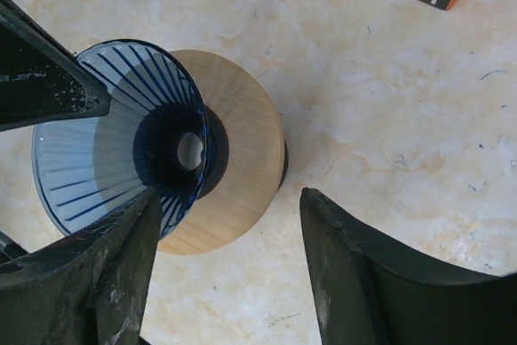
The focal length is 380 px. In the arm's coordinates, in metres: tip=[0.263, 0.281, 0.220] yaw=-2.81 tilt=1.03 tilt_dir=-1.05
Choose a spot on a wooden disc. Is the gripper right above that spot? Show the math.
Wooden disc: pixel (227, 211)
Where the gripper would land: (268, 193)
Gap right in the image ≈ -0.023 m
Gap up in the image ≈ -0.010 m
Image right, in the arm's axes = (cos(yaw), sin(yaw)) = (cos(-2.81), sin(-2.81)) = (-0.946, -0.326)
Image up, in the arm's axes = (-sin(yaw), cos(yaw)) = (0.326, -0.946)
Move = gap right · image right + gap up · image up = -0.023 · (-0.946, -0.326) + (-0.010) · (0.326, -0.946) = (0.018, 0.017) m
New position = tip + move = (0.263, 0.281) + (0.018, 0.017) = (0.281, 0.298) m
Distance to move = √(0.018² + 0.017²) = 0.025 m
Lined up (within 0.02 m)? 0.025 ≥ 0.02, so no
